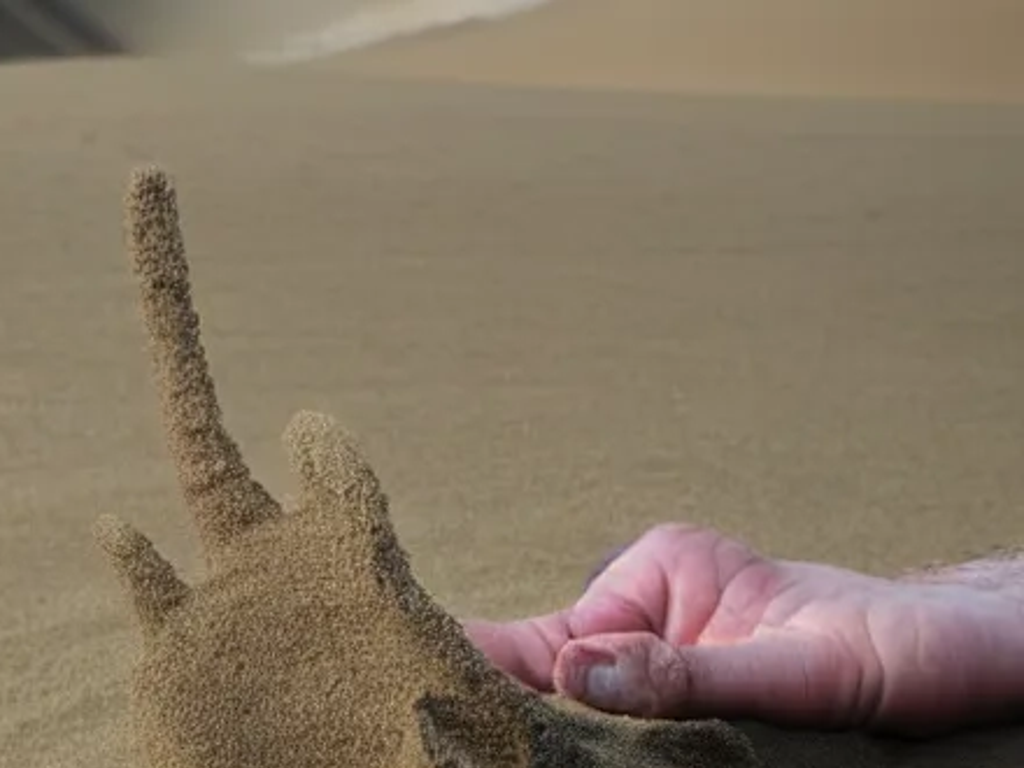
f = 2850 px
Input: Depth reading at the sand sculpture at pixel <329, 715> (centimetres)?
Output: 57.1
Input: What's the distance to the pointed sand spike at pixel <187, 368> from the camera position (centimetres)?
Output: 59.5
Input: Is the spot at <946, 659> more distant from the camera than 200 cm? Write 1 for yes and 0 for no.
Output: 0
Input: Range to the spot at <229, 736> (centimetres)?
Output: 57.7
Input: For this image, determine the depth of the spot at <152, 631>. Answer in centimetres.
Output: 59.6
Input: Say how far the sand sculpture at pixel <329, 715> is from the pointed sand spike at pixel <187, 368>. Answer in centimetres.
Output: 8.1
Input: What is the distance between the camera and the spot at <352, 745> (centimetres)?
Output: 56.8
